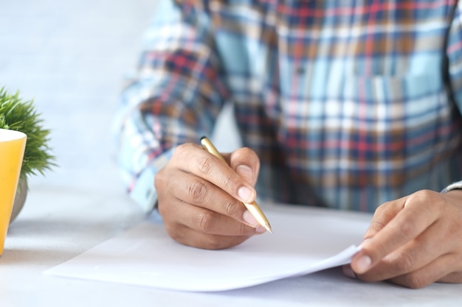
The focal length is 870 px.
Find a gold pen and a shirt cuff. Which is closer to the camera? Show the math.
Gold pen: pixel (249, 206), depth: about 75.0 cm
Shirt cuff: pixel (147, 182), depth: about 92.2 cm
Compare the depths: 75.0 < 92.2
Closer: gold pen
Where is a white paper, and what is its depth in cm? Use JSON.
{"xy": [224, 264], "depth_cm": 74.5}
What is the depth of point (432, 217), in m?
0.703
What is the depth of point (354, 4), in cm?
109.8
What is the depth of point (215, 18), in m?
1.141
